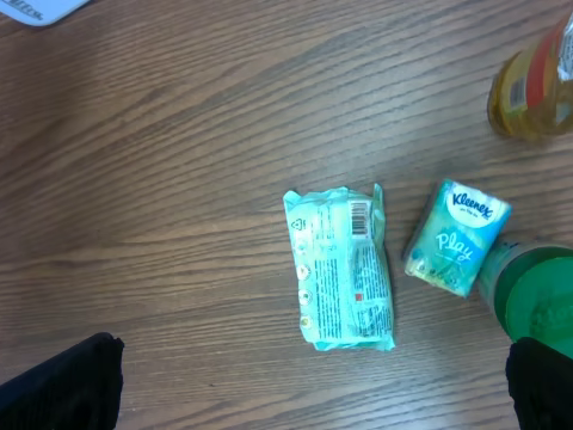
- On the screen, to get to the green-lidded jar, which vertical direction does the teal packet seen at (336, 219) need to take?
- Down
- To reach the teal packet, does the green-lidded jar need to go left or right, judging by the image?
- Left
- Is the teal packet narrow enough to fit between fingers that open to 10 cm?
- Yes
